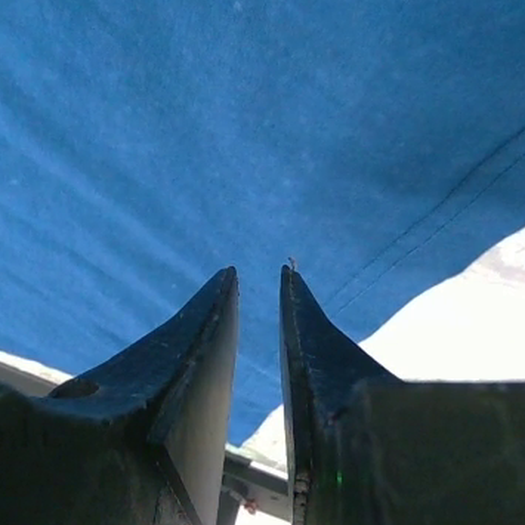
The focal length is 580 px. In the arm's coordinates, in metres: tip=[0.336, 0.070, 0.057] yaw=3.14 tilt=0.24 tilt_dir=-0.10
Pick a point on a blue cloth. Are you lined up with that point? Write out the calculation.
Blue cloth: pixel (93, 83)
Spot straight below the gripper: (296, 166)
Offset right in the image ≈ -0.061 m
Offset up in the image ≈ 0.020 m
Image right, in the arm's axes = (cos(yaw), sin(yaw)) = (cos(3.14), sin(3.14)) = (-1.000, 0.002)
Image up, in the arm's axes = (-sin(yaw), cos(yaw)) = (-0.002, -1.000)
Move = offset right · image right + offset up · image up = -0.061 · (-1.000, 0.002) + 0.020 · (-0.002, -1.000) = (0.061, -0.020) m
New position = tip + move = (0.336, 0.070) + (0.061, -0.020) = (0.397, 0.050) m
Length of the move = √(0.061² + (-0.020)²) = 0.064 m
Lined up (within 0.02 m)? 0.064 ≥ 0.02, so no
